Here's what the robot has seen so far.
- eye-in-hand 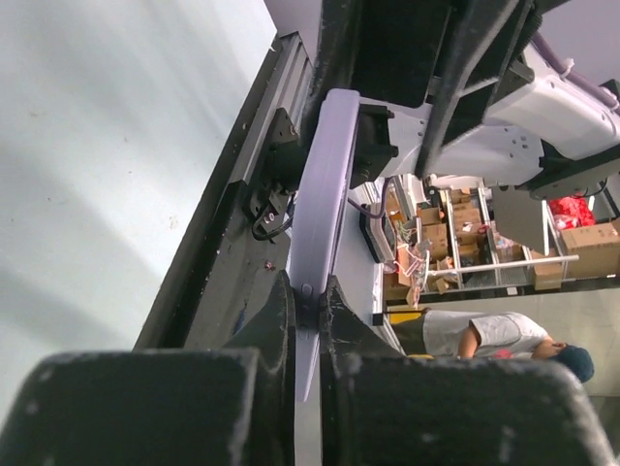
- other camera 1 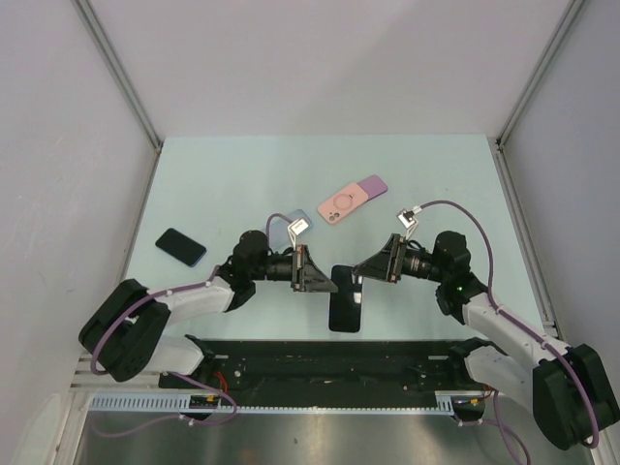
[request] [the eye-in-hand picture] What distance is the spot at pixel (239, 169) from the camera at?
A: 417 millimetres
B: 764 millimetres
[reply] A: 417 millimetres
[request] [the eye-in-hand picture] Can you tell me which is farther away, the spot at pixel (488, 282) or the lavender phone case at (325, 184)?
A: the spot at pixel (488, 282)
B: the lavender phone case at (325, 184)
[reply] A: the spot at pixel (488, 282)
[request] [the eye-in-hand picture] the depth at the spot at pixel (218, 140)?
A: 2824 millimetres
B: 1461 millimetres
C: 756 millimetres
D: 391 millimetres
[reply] D: 391 millimetres
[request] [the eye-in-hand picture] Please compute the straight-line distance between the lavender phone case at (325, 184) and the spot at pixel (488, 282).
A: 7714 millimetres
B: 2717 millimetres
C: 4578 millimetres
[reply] C: 4578 millimetres
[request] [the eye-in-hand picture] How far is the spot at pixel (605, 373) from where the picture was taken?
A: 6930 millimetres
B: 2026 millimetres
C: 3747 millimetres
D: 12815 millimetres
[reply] C: 3747 millimetres
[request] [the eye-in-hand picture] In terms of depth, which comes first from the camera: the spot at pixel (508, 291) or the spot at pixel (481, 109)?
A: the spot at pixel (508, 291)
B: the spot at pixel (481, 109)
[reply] B: the spot at pixel (481, 109)
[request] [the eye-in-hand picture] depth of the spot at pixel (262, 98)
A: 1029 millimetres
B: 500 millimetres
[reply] B: 500 millimetres
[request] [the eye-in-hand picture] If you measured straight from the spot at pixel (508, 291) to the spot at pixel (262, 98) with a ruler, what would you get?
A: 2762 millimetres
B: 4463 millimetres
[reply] B: 4463 millimetres
